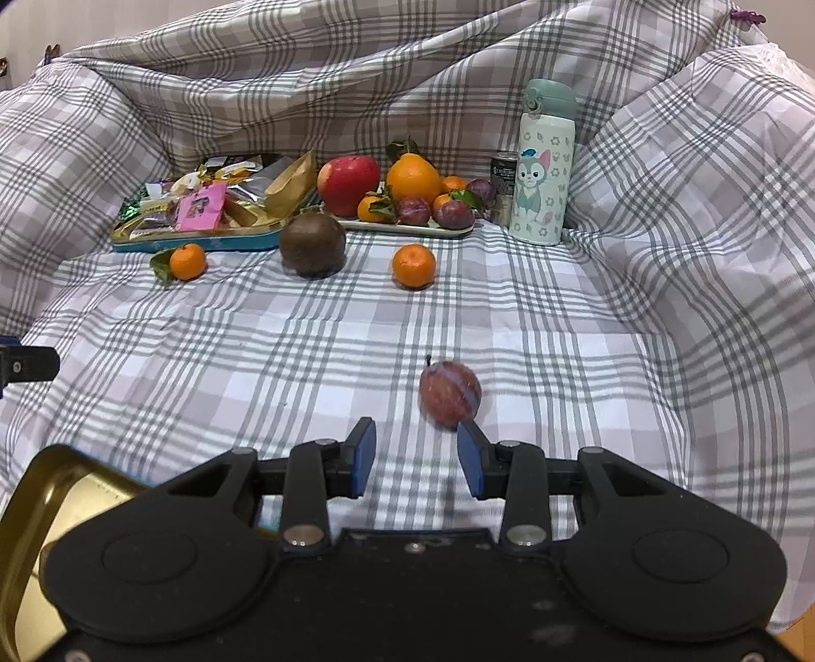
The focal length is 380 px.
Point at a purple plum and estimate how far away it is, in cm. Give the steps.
Pixel: (450, 392)
Endpoints: (440, 428), (457, 362)
Size in pixels = sqrt((457 - 440)^2 + (428 - 362)^2) = 68 px
True size ≈ 4.3 cm
Depth = focal length * true size / size in pixels = 380 * 4.3 / 68 = 24.0 cm
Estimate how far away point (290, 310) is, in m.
0.329
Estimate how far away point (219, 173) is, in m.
0.484
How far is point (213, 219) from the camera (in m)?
0.398
